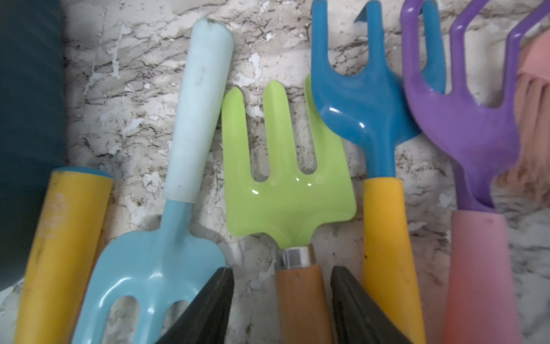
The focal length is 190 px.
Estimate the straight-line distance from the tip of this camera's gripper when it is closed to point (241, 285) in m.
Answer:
0.02

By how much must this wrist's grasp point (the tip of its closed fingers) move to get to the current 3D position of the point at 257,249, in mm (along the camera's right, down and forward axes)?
(-11, -10, 13)

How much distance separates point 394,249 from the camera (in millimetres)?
83

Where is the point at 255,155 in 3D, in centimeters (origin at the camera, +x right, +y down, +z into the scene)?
(-1.3, -0.9, 11.9)

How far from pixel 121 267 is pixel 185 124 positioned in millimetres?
74

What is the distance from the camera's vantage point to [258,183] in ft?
0.34

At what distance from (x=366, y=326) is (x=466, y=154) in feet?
0.28

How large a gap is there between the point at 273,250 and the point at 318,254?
0.03m

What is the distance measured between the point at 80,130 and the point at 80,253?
3.26 inches

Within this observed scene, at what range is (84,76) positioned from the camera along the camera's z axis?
0.463ft

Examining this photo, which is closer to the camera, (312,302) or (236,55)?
(312,302)

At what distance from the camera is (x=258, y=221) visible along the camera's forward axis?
99 mm

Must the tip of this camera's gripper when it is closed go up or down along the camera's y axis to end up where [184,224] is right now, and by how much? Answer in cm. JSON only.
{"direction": "up", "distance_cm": 2.4}

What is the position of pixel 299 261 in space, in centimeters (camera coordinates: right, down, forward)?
(1.1, 3.9, 8.8)

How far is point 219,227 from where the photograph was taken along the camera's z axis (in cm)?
11.2

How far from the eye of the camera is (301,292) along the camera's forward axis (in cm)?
8.5

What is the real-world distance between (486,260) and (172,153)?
152mm

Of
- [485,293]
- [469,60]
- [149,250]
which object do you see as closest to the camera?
[485,293]

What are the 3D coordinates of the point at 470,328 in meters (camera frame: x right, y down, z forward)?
(0.078, 0.059, 0.077)

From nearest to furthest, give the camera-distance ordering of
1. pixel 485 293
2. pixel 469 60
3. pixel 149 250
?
pixel 485 293 → pixel 149 250 → pixel 469 60

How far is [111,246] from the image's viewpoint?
0.324ft

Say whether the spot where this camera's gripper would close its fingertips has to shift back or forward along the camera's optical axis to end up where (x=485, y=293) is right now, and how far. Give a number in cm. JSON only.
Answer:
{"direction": "back", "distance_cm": 1.8}

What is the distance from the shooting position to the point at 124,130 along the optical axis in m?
0.13

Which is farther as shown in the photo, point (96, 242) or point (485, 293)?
point (96, 242)

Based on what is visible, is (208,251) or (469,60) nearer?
(208,251)

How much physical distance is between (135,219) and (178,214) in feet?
0.12

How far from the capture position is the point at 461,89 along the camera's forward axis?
98mm
